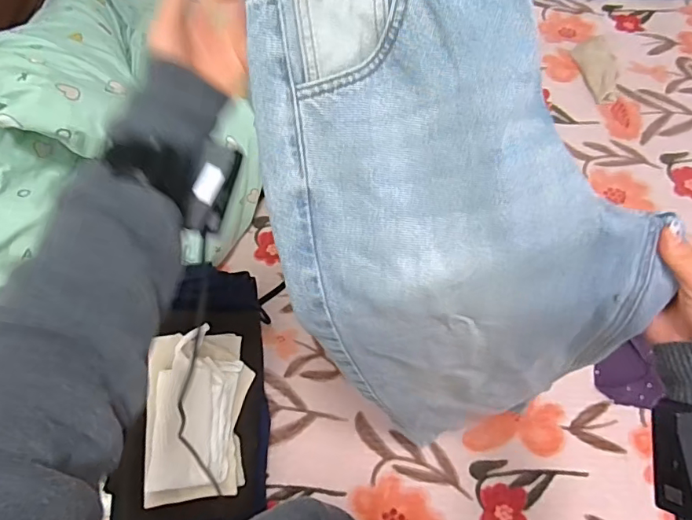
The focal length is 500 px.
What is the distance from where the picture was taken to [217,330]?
0.894 meters

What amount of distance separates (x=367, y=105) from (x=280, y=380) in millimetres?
781

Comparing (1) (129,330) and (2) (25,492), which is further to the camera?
(1) (129,330)

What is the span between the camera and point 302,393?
1.024m

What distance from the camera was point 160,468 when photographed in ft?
2.641

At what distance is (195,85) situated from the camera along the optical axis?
15.21 inches

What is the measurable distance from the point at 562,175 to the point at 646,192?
101.6 cm

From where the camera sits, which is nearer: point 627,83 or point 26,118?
point 26,118

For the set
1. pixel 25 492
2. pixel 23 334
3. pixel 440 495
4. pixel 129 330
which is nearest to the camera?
pixel 25 492

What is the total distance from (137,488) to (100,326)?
2.004 feet

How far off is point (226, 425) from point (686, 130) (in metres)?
1.270

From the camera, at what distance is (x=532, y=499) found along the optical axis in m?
0.938

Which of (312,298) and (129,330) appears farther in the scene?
(312,298)

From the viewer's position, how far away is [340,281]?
372mm

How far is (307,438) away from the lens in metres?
0.983

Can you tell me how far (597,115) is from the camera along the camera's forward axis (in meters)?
1.275

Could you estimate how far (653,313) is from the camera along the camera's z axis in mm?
364

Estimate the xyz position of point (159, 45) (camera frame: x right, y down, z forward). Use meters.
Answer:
(-0.144, -0.166, 0.373)

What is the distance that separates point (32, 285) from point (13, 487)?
137 millimetres

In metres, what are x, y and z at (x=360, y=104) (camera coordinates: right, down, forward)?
(0.010, -0.110, 0.345)

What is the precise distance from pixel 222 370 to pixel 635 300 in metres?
0.679

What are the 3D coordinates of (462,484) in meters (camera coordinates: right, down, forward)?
(0.214, 0.414, 0.939)

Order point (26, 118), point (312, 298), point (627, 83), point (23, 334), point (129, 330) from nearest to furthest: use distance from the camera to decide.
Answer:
point (23, 334), point (129, 330), point (312, 298), point (26, 118), point (627, 83)
